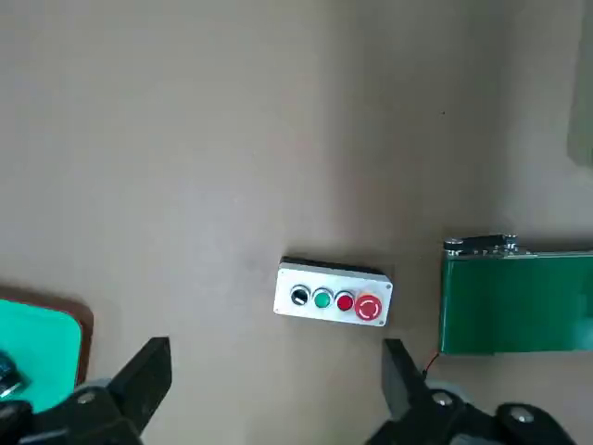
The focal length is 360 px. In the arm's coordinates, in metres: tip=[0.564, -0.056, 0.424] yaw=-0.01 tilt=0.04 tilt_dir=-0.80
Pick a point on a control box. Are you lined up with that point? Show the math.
Control box: at (313, 289)
Spot straight below the gripper: (289, 218)
Error right in the image: about 0.034 m
Error up in the image: about -0.098 m
Image right, in the arm's axes = (cos(yaw), sin(yaw)) = (cos(-0.01), sin(-0.01)) = (1.000, -0.010)
Image up, in the arm's axes = (-sin(yaw), cos(yaw)) = (0.010, 1.000)
Move = error right * image right + error up * image up = 0.034 * (1.000, -0.010) + (-0.098) * (0.010, 1.000) = (0.033, -0.098) m
Goal = tip + move = (0.564, -0.056) + (0.033, -0.098) = (0.597, -0.154) m
Length of the move = sqrt(0.033^2 + (-0.098)^2) = 0.103 m
Lined up (within 0.02 m)? 0.103 >= 0.02, so no
